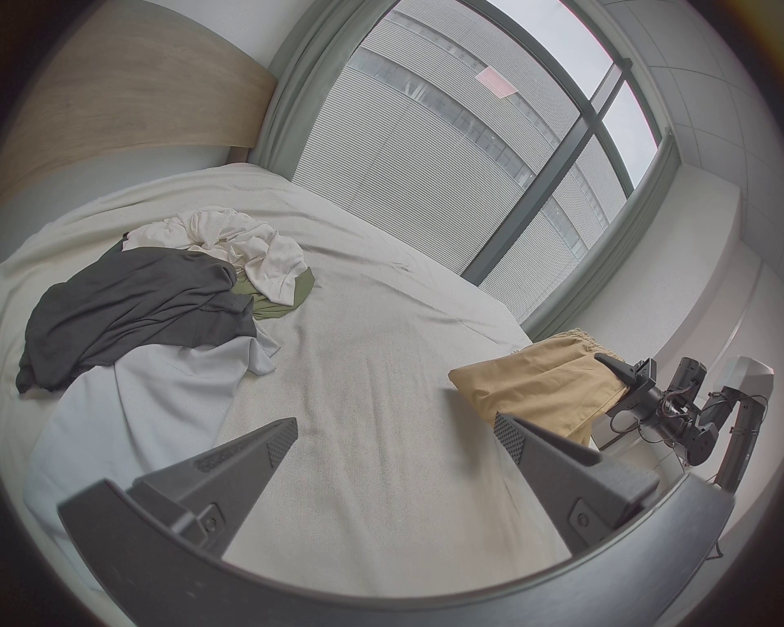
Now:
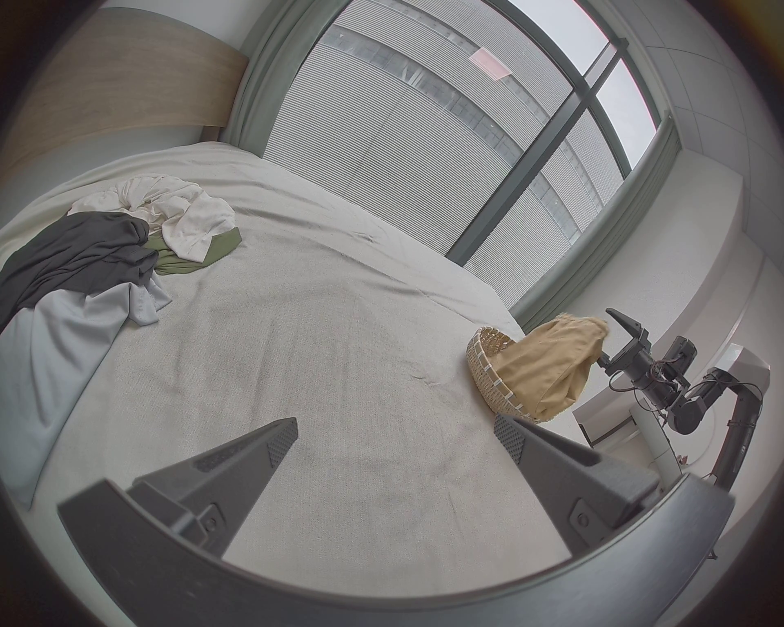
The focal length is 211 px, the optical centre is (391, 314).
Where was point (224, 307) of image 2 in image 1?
[327, 350]
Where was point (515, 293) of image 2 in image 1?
[526, 309]
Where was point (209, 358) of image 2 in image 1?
[332, 399]
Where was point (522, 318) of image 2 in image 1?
[532, 332]
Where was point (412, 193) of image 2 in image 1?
[433, 218]
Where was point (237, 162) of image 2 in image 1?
[273, 188]
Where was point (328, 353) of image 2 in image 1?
[412, 383]
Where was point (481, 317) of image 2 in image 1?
[502, 337]
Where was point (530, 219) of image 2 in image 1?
[540, 240]
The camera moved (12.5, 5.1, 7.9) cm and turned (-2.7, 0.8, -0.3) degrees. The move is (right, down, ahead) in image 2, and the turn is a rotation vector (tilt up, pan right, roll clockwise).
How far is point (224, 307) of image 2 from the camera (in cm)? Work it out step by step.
Match in image 1: (327, 350)
Lens distortion: too large to triangulate
Depth ≈ 24.5 cm
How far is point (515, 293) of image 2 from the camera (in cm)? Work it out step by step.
Match in image 1: (526, 309)
Lens distortion: too large to triangulate
Depth ≈ 155.9 cm
